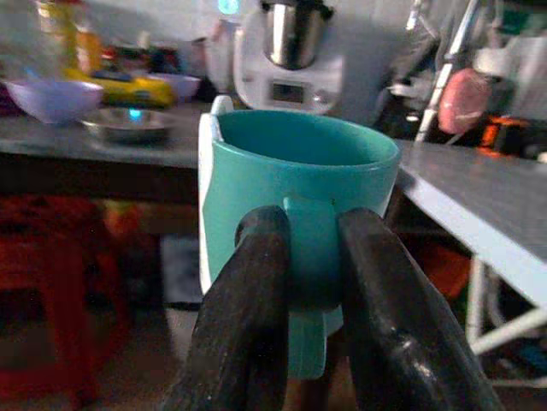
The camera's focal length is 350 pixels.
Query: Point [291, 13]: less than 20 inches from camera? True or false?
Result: False.
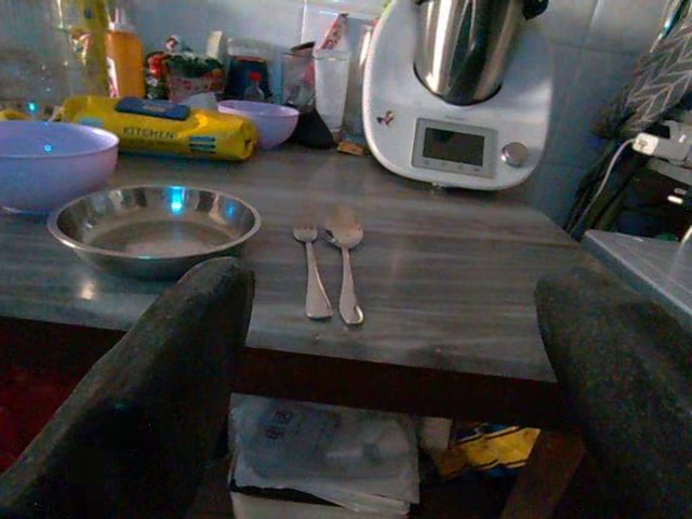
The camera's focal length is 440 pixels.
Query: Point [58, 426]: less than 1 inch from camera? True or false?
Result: False.
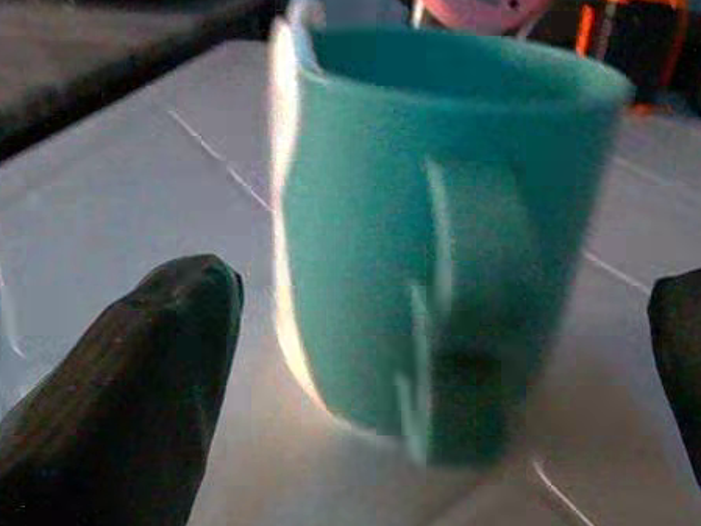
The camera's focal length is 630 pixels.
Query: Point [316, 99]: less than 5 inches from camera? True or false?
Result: True.
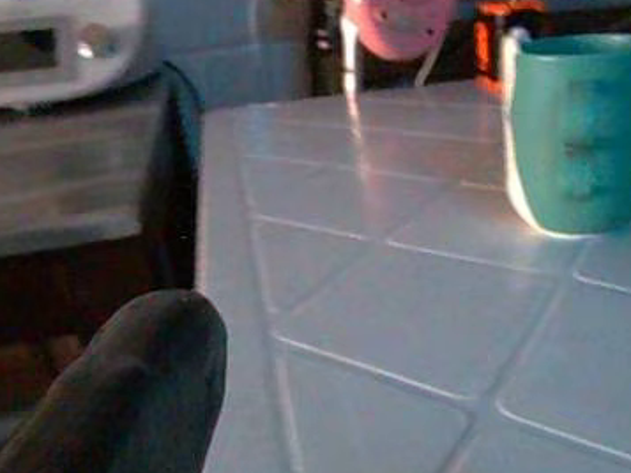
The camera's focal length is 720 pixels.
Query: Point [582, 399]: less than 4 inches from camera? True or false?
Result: False.
